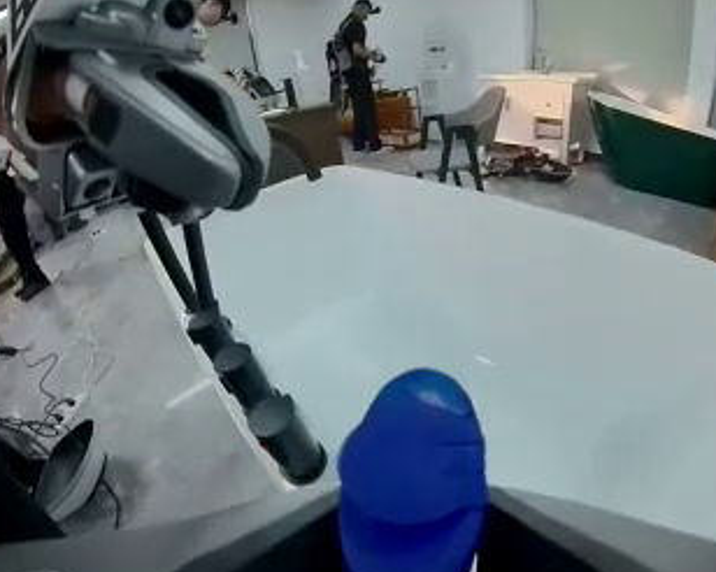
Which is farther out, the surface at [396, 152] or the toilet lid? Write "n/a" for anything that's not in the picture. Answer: n/a
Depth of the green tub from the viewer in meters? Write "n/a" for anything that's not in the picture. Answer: 1.87
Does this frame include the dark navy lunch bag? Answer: No
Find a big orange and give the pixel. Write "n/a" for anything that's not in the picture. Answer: n/a
